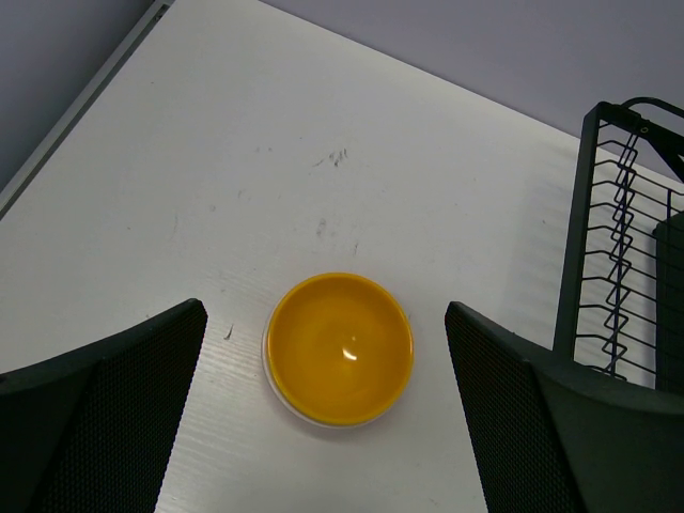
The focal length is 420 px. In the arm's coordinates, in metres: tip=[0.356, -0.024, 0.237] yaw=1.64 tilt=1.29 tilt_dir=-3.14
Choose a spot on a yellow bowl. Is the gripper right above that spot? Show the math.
Yellow bowl: pixel (338, 341)
Where the gripper would land: (282, 373)
Gap right in the image ≈ 0.044 m
Gap up in the image ≈ 0.029 m
Image right, in the arm's axes = (cos(yaw), sin(yaw)) = (cos(1.64), sin(1.64)) = (-0.069, 0.998)
Image up, in the arm's axes = (-sin(yaw), cos(yaw)) = (-0.998, -0.069)
Move = gap right × image right + gap up × image up = 0.044 × (-0.069, 0.998) + 0.029 × (-0.998, -0.069) = (-0.032, 0.042) m
Goal = tip + move = (0.356, -0.024) + (-0.032, 0.042) = (0.324, 0.018) m
Distance to move = √((-0.032)² + 0.042²) = 0.053 m
Lined up (within 0.02 m)? 0.053 ≥ 0.02, so no
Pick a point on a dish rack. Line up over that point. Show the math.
Dish rack: pixel (621, 304)
Where the gripper would land: (282, 373)
Gap right in the image ≈ 0.363 m
Gap up in the image ≈ 0.093 m
Image right, in the arm's axes = (cos(yaw), sin(yaw)) = (cos(1.64), sin(1.64)) = (-0.069, 0.998)
Image up, in the arm's axes = (-sin(yaw), cos(yaw)) = (-0.998, -0.069)
Move = gap right × image right + gap up × image up = 0.363 × (-0.069, 0.998) + 0.093 × (-0.998, -0.069) = (-0.118, 0.356) m
Goal = tip + move = (0.356, -0.024) + (-0.118, 0.356) = (0.238, 0.332) m
Distance to move = √((-0.118)² + 0.356²) = 0.375 m
Already lined up (within 0.02 m)? 0.375 ≥ 0.02, so no
